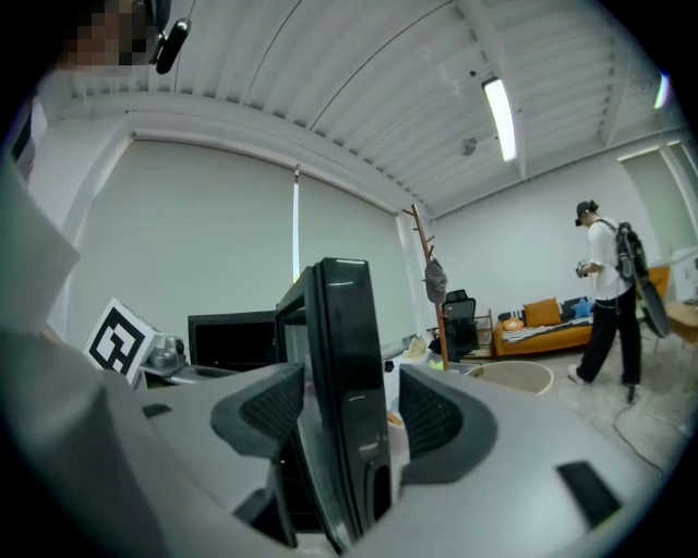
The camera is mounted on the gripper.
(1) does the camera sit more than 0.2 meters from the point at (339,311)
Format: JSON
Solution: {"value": false}
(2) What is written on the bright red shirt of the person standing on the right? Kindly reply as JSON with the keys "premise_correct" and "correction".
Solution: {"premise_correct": false, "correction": "The person on the right is wearing a white shirt, not a bright red one."}
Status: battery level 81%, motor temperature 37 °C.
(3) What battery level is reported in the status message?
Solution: 81%
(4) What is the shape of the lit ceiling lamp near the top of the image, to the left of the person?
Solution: A long, narrow rectangle
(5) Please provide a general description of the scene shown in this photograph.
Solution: The photograph shows a bright indoor room with pale walls and a ribbed white ceiling, seen through a wide-angle lens with a gripper in the foreground. The gripper's two jaws are on either side of a glossy black object, and large pale blinds cover the wall behind it. On the right, a person stands near a sofa and a wooden coat stand.
